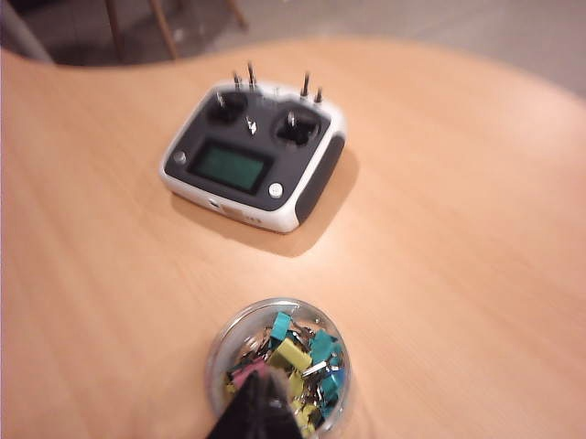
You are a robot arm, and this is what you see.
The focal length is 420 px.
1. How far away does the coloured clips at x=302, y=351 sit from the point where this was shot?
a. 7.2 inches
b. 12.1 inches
b. 12.1 inches
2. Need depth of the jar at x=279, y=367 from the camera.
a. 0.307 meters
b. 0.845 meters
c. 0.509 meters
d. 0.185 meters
a. 0.307 meters
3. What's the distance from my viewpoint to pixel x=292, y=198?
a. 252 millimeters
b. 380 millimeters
b. 380 millimeters
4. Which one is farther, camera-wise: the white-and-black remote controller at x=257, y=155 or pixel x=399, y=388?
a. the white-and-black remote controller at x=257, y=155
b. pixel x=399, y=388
a. the white-and-black remote controller at x=257, y=155
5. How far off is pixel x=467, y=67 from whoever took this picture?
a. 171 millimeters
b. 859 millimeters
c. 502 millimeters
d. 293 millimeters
c. 502 millimeters
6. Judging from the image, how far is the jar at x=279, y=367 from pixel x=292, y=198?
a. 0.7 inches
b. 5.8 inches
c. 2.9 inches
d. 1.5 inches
b. 5.8 inches
